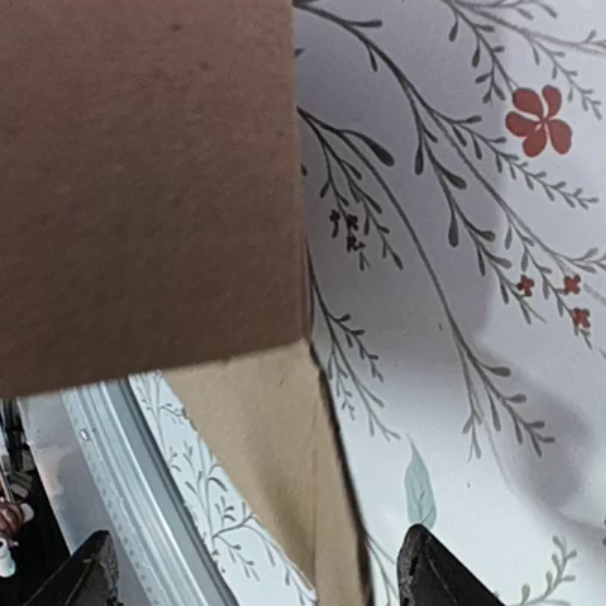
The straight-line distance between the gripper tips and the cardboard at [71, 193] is 8 cm.
